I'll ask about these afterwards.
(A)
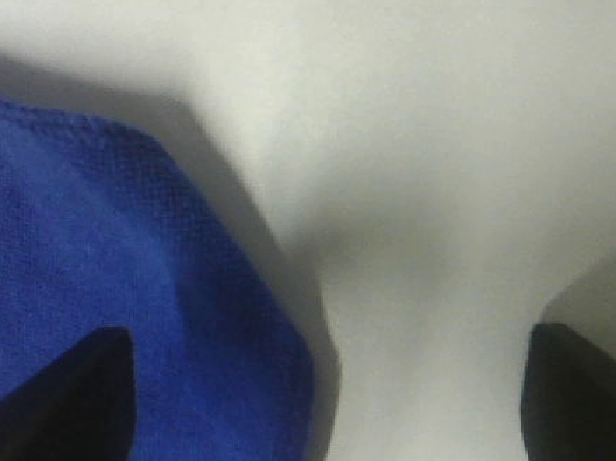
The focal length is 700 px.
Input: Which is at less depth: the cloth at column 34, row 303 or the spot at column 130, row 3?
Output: the spot at column 130, row 3
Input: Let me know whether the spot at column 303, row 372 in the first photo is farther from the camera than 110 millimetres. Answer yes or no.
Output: yes
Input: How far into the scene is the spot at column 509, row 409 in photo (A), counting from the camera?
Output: around 138 millimetres
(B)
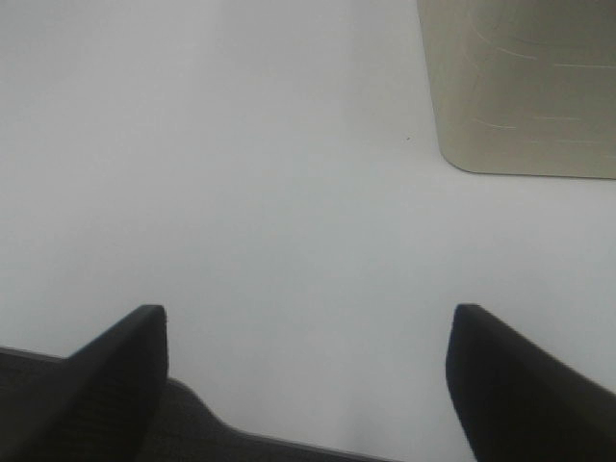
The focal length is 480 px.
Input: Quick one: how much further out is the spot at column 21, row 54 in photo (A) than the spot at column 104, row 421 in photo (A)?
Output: around 42 millimetres
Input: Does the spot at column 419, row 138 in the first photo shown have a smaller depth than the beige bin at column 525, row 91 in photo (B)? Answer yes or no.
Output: yes
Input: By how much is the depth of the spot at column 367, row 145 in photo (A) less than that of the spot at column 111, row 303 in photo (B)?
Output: 219 millimetres
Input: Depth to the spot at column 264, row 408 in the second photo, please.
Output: around 313 millimetres
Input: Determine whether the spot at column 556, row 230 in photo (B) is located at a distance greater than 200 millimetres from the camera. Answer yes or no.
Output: yes
